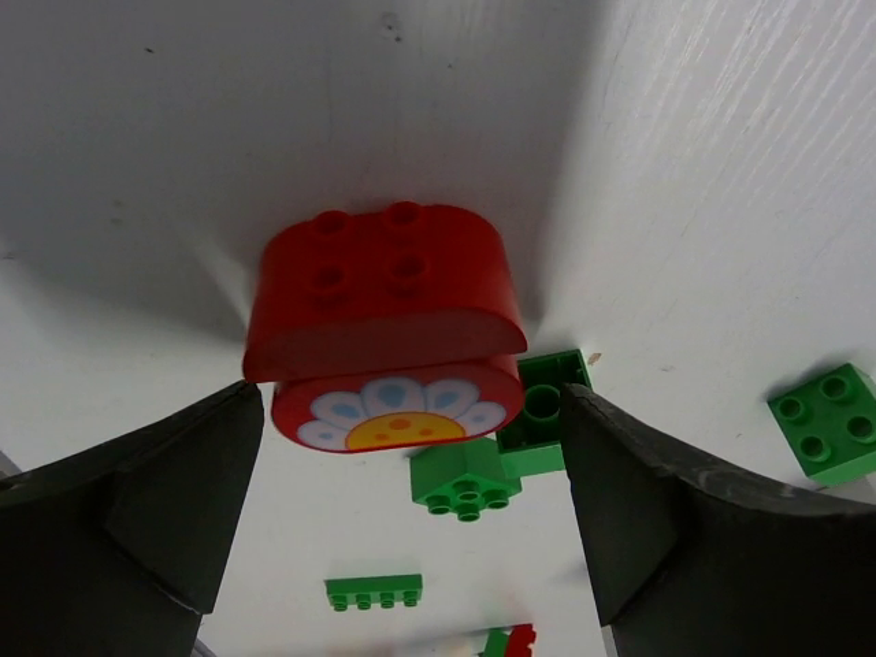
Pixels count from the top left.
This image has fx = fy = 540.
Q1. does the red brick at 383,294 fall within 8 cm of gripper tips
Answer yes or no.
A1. Yes.

